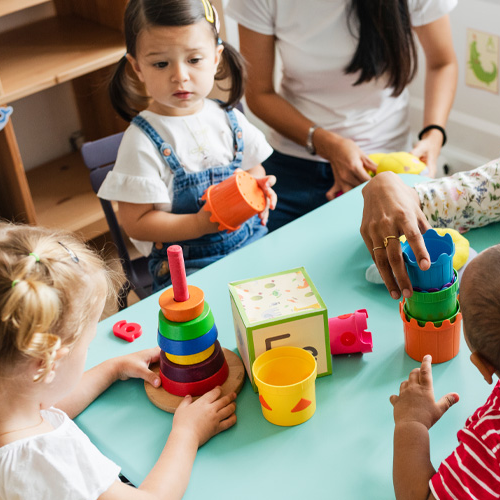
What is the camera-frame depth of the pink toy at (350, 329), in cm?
123.3
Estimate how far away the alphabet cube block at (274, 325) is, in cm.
116.7
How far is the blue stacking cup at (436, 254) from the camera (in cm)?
117.8
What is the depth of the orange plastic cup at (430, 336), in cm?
120.1
